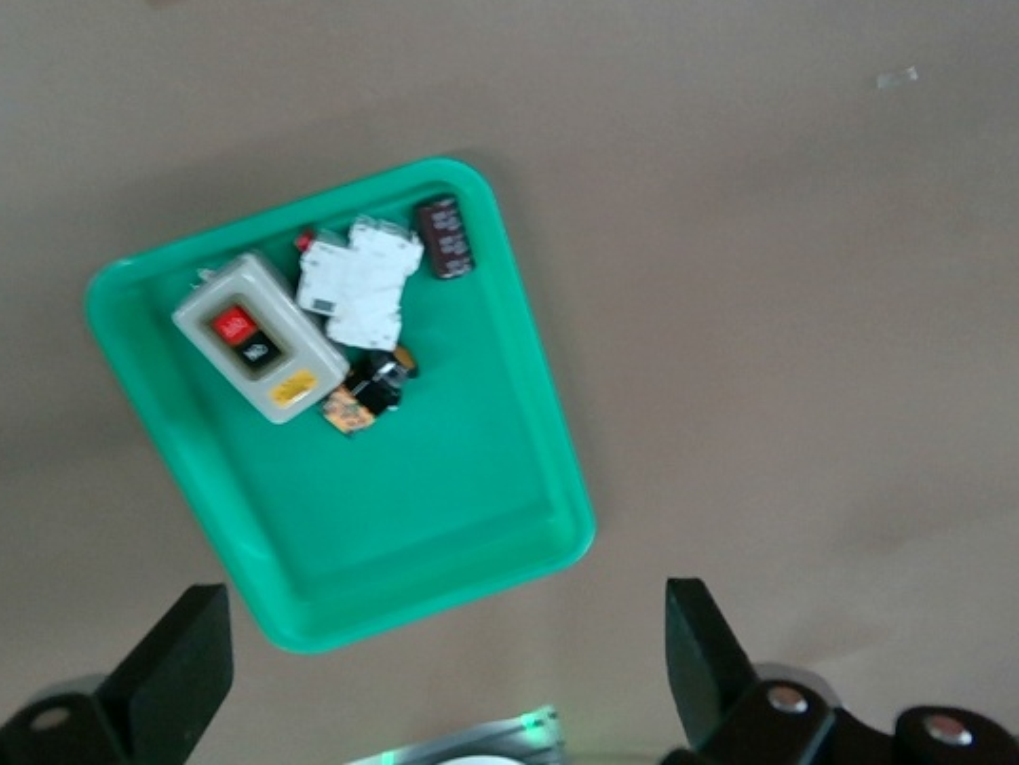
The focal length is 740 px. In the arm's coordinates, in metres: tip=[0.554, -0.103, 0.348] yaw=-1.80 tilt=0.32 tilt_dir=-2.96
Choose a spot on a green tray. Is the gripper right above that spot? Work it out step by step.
Green tray: at (346, 537)
Spot straight below the gripper: (412, 224)
Offset right in the picture ~ -0.066 m
Offset up in the picture ~ -0.246 m
Picture right, in the arm's axes = (cos(yaw), sin(yaw)) = (cos(-1.80), sin(-1.80)) = (-0.227, -0.974)
Picture up, in the arm's axes = (-sin(yaw), cos(yaw)) = (0.974, -0.227)
Move = offset right * picture right + offset up * picture up = -0.066 * (-0.227, -0.974) + (-0.246) * (0.974, -0.227) = (-0.225, 0.120) m
Goal = tip + move = (0.554, -0.103) + (-0.225, 0.120) = (0.329, 0.017) m
Distance to move = sqrt((-0.225)**2 + 0.120**2) = 0.255 m
Lined up (within 0.02 m)? 0.255 >= 0.02, so no
